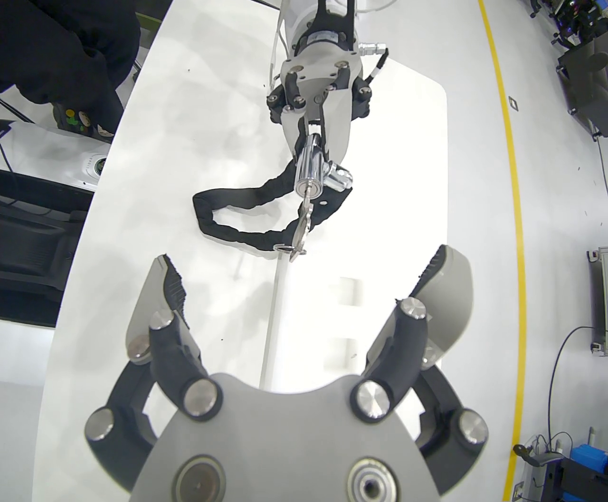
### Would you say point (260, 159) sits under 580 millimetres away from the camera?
yes

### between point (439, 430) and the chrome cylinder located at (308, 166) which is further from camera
the chrome cylinder located at (308, 166)

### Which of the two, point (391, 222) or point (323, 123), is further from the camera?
point (391, 222)

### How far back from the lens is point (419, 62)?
1549 millimetres

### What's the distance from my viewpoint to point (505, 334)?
1369 millimetres

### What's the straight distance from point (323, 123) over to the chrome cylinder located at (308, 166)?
31 millimetres

